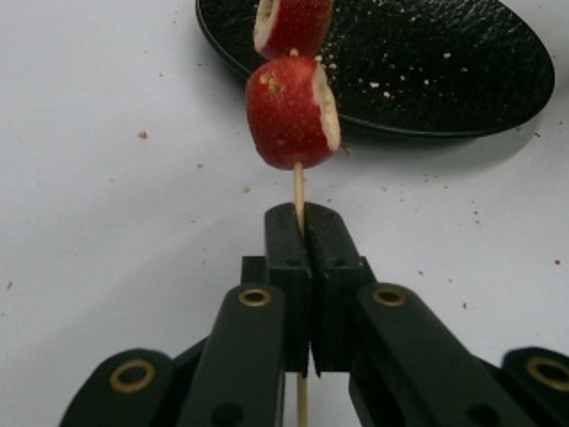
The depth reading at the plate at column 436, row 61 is 23.7 cm.
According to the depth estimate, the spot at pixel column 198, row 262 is 14.1 cm from the camera.
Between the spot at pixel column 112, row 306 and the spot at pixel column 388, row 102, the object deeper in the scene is the spot at pixel column 388, row 102.
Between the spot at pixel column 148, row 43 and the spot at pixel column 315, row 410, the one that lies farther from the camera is the spot at pixel column 148, row 43.
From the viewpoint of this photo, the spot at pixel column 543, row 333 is 14.7 cm away.
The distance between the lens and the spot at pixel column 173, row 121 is 18.4 cm.
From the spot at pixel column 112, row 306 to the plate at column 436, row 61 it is 22.2 cm.
